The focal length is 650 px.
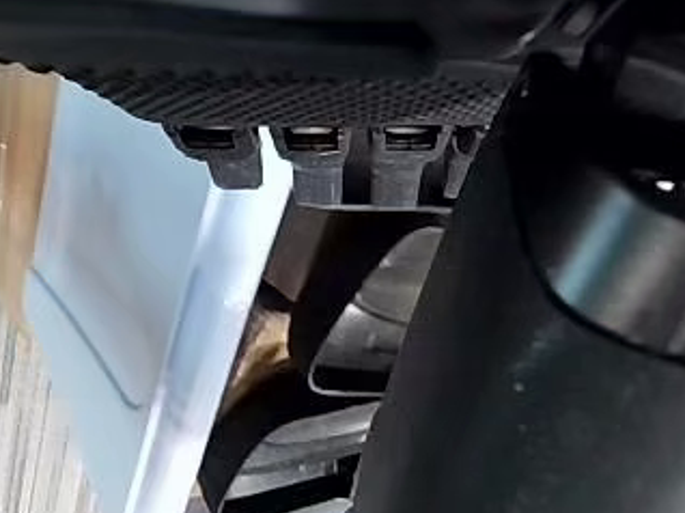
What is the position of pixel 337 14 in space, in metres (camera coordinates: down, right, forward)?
(-0.020, 0.000, 0.053)

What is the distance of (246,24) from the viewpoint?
5.5 cm

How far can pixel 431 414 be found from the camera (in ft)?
0.210

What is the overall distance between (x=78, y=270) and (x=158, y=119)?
408 millimetres

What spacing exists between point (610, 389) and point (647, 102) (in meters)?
0.024

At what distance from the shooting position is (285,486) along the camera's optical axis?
47.2cm

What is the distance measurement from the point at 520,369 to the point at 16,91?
25.71 inches

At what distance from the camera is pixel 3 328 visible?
2.480 feet

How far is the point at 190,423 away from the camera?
0.998 ft

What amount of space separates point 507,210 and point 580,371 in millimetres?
15

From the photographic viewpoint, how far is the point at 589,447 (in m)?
0.056

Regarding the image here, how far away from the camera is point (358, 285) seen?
13.98 inches

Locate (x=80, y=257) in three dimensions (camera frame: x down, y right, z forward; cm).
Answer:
(0.1, -18.5, 47.5)

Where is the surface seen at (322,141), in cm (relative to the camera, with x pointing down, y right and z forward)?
(-2.4, -0.4, 13.4)

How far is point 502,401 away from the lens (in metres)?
0.058

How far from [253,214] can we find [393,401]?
0.631ft

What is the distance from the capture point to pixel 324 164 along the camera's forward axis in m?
0.145
